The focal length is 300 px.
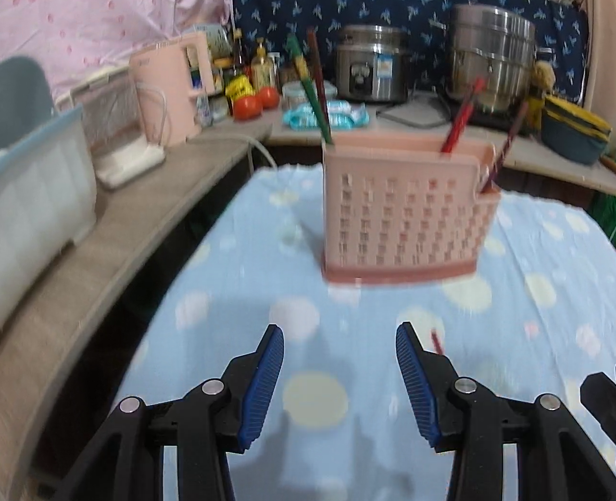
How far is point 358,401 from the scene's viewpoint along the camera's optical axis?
0.216 meters

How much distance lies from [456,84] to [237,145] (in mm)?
640

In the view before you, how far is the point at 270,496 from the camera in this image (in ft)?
0.523

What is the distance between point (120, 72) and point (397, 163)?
532mm

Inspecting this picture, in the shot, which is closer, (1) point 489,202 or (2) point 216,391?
(2) point 216,391

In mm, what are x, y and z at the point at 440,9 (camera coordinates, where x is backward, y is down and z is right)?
(-727, -884, 449)

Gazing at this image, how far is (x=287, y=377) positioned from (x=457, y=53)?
0.864 meters

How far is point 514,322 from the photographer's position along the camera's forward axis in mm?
252

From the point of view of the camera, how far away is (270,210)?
0.422m

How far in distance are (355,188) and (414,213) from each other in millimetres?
61

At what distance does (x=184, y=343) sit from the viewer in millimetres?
265

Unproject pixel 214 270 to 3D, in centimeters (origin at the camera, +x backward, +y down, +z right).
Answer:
(-33.6, 2.3, -11.1)

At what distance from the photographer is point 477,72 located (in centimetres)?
59.6

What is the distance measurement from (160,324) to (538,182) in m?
0.900

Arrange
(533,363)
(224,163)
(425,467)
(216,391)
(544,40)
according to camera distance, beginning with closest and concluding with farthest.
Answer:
(216,391) → (425,467) → (533,363) → (224,163) → (544,40)

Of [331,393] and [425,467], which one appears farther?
[331,393]

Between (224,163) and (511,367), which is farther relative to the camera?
(224,163)

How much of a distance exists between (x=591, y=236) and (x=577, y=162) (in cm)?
38.0

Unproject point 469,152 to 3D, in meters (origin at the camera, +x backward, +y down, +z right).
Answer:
(-0.276, -0.108, 0.174)

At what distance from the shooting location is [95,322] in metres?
0.246

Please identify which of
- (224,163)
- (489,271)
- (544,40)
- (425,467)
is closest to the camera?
(425,467)

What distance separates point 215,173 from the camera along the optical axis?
0.458 meters

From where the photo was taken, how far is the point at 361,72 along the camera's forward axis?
74.8 centimetres
